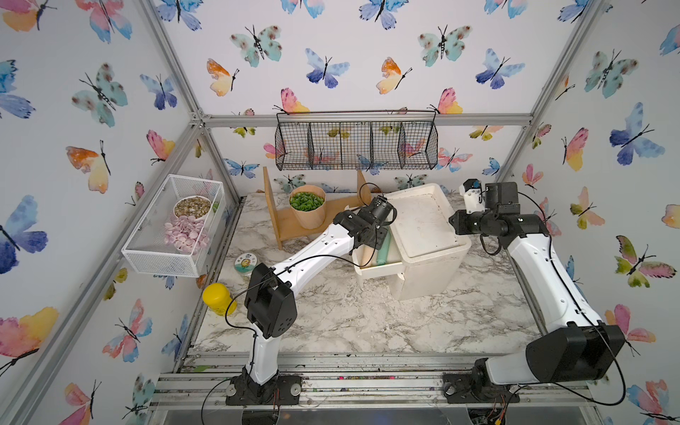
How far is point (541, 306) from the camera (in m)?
0.473
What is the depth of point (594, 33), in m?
0.738
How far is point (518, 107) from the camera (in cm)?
93.7
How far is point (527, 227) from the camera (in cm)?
53.1
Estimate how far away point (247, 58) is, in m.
0.823
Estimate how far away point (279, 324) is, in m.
0.496
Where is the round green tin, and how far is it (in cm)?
(245, 263), 92.1 cm
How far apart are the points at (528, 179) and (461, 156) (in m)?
0.260
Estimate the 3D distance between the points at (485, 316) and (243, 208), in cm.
105.0
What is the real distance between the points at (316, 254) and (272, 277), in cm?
9.3
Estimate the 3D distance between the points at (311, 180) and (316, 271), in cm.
75.5
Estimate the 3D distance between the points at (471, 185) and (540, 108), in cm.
48.0
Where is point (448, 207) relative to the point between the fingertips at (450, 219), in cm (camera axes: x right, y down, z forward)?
-0.2, -3.6, 1.6
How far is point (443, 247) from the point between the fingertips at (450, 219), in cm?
10.4
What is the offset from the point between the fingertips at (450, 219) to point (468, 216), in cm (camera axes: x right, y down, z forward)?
0.5, -0.4, -10.9
